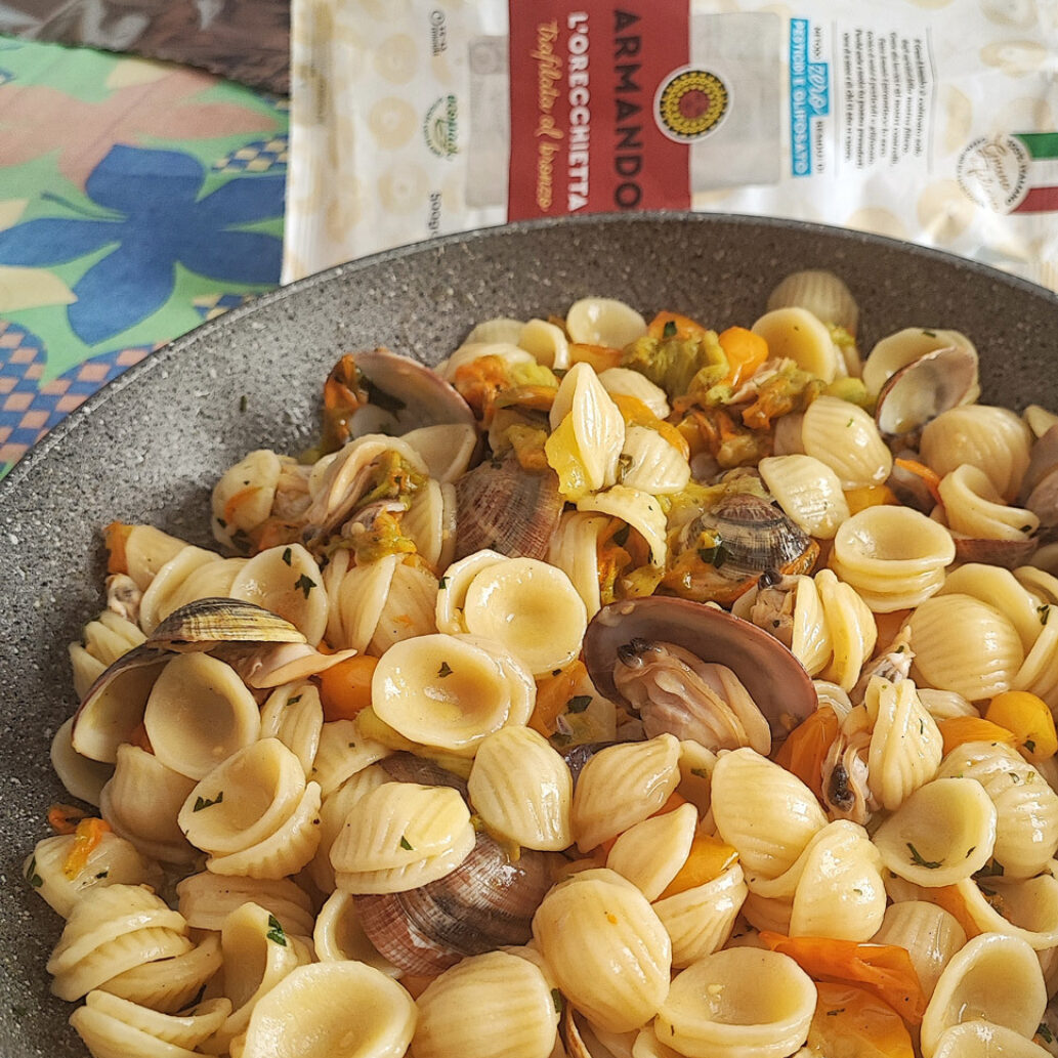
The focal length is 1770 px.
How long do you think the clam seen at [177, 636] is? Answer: 40 mm
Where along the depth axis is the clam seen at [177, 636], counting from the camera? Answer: 284 mm
